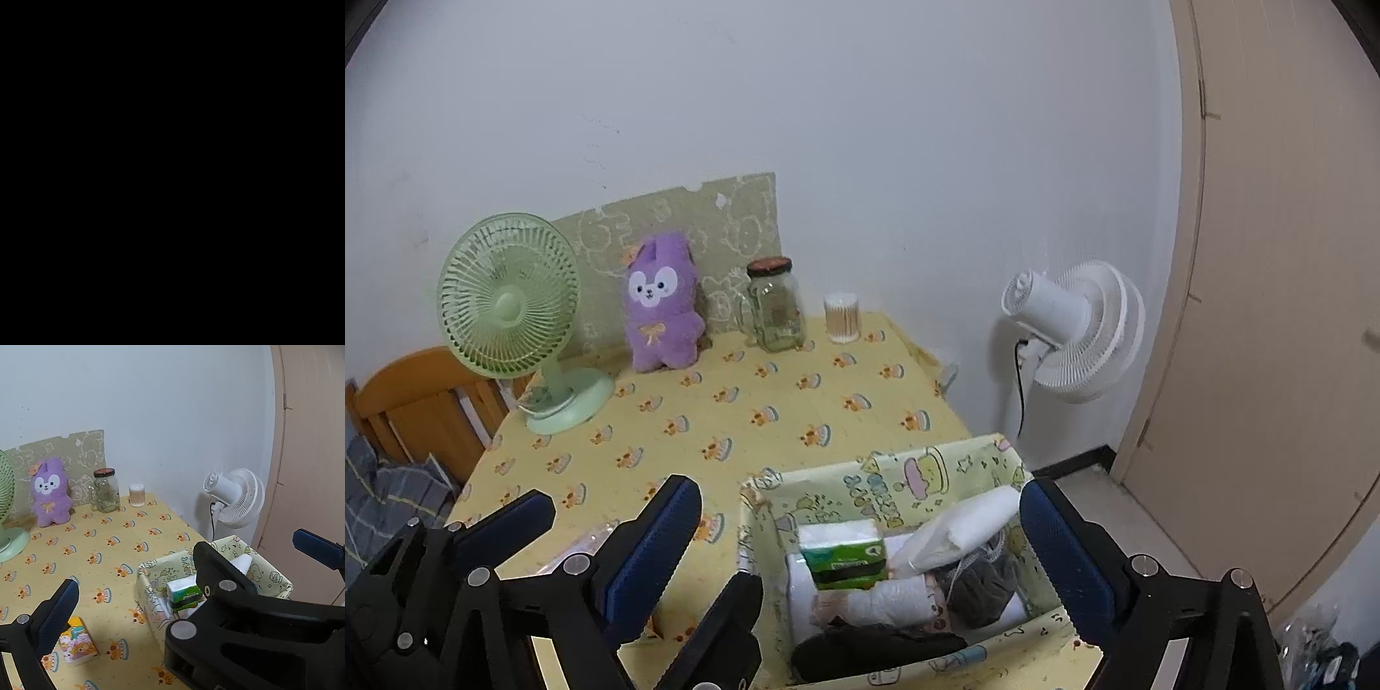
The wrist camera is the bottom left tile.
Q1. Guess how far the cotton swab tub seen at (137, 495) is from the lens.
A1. ~61.8 cm.

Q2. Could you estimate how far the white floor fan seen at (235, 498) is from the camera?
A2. ~76.8 cm.

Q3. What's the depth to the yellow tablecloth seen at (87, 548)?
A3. ~41.9 cm.

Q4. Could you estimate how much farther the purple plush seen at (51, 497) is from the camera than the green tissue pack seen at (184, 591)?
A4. ~23.1 cm.

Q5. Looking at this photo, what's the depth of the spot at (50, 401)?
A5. ~41.3 cm.

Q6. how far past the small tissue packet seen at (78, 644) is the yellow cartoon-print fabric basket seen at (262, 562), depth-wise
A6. ~8.1 cm.

